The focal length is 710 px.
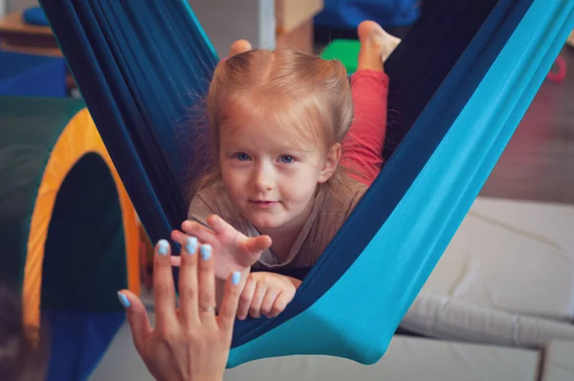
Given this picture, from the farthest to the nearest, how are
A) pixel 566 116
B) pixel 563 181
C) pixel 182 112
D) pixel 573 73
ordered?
pixel 573 73, pixel 566 116, pixel 563 181, pixel 182 112

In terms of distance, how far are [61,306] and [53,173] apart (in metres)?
0.83

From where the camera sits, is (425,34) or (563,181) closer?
(425,34)

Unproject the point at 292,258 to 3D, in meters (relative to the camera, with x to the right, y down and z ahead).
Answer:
(0.01, 0.11, 1.18)

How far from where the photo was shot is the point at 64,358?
5.80 ft

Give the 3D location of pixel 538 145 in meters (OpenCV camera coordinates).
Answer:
(1.21, -0.22, 3.44)

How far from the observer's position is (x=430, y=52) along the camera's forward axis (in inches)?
55.2

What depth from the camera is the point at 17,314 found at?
1241 millimetres

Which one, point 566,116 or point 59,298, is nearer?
point 59,298

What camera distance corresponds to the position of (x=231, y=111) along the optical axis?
1.02 m

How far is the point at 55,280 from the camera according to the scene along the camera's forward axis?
1963 millimetres

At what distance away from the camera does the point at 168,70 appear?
1.39 m

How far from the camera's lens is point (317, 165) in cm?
106

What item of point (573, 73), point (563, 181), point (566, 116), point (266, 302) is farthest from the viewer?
point (573, 73)

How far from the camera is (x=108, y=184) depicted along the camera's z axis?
5.99 feet

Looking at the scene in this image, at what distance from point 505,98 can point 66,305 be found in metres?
1.41

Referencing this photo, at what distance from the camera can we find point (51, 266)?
1930mm

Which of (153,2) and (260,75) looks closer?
(260,75)

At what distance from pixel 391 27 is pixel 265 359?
3969 millimetres

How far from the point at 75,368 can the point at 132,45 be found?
87 cm

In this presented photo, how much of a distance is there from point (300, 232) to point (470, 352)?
79 cm

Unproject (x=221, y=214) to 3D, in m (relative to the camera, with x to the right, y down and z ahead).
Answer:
(-0.11, 0.04, 1.17)

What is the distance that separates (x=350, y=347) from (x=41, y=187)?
62cm
